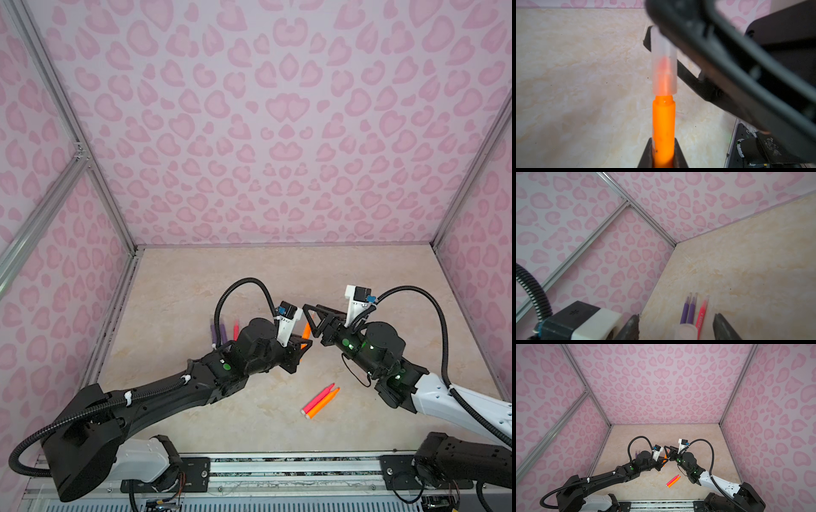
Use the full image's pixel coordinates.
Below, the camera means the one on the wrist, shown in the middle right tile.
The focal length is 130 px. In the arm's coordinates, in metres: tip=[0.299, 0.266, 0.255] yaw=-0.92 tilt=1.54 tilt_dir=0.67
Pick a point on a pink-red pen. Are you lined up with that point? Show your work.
Pink-red pen: pixel (701, 315)
Spot straight below the gripper: (693, 334)
Error right in the image ~ -0.116 m (measured parallel to the ground, though from here the point appears right of the landing spot)
Error up in the image ~ 0.178 m
Image right, in the arm's axes = (cos(yaw), sin(yaw)) = (cos(-0.92), sin(-0.92)) = (0.606, -0.796)
Image up, in the arm's axes = (-sin(yaw), cos(yaw)) = (0.796, 0.606)
Move = error right * image right + error up * image up = -0.116 * (0.606, -0.796) + 0.178 * (0.796, 0.606) = (0.071, 0.200) m
Goal = tip + move = (0.299, 0.266) + (0.071, 0.200) = (0.370, 0.466) m
Length of the move = sqrt(0.071**2 + 0.200**2) = 0.212 m
Lined up (within 0.02 m)? 0.212 >= 0.02, so no
